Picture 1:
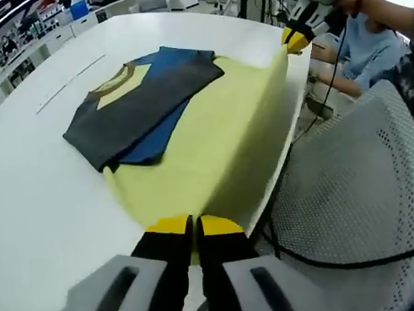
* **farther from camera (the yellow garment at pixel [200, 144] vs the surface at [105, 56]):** the surface at [105, 56]
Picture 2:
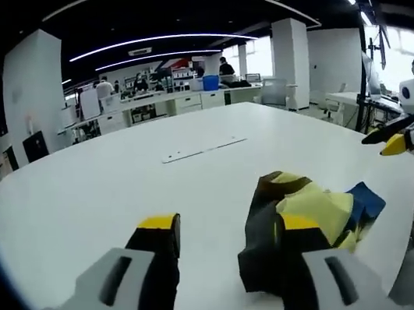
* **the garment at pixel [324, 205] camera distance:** 144 millimetres
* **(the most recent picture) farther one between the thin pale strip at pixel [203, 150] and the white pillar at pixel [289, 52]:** the white pillar
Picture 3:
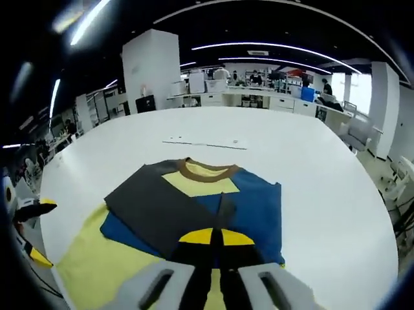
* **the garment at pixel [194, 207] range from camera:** 220 millimetres
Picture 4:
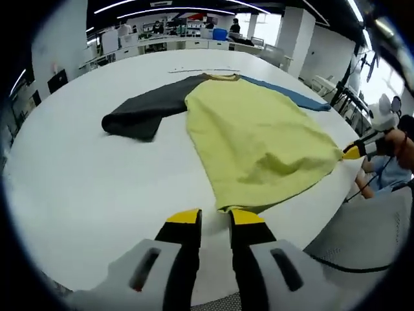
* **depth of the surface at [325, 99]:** 1672 millimetres
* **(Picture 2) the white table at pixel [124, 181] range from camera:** 410 millimetres
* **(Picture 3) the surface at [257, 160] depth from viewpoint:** 329 millimetres
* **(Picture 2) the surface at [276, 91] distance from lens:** 2595 millimetres
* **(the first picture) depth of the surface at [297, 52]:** 252 millimetres
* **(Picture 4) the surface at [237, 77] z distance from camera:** 424 millimetres
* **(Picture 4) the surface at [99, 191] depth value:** 136 millimetres
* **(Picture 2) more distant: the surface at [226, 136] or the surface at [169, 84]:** the surface at [169, 84]
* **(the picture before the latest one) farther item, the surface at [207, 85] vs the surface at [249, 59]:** the surface at [249, 59]
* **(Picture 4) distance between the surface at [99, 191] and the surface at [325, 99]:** 2819 millimetres
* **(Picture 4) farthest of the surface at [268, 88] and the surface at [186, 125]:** the surface at [268, 88]
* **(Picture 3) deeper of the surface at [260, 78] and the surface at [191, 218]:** the surface at [260, 78]
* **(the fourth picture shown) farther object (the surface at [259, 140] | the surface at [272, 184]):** the surface at [259, 140]
